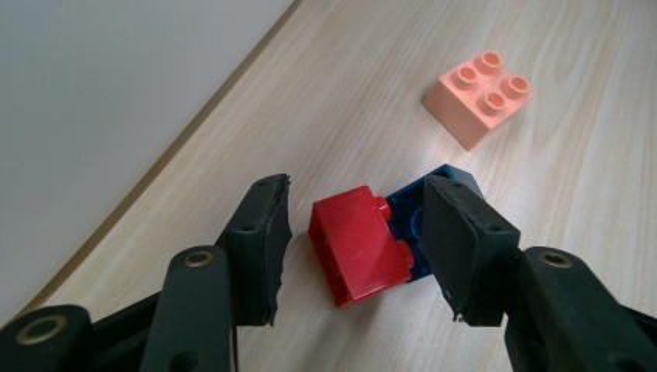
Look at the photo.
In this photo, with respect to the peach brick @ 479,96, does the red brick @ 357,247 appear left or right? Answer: left
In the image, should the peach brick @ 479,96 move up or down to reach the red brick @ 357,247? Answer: down
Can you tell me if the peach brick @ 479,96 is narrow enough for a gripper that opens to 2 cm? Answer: no
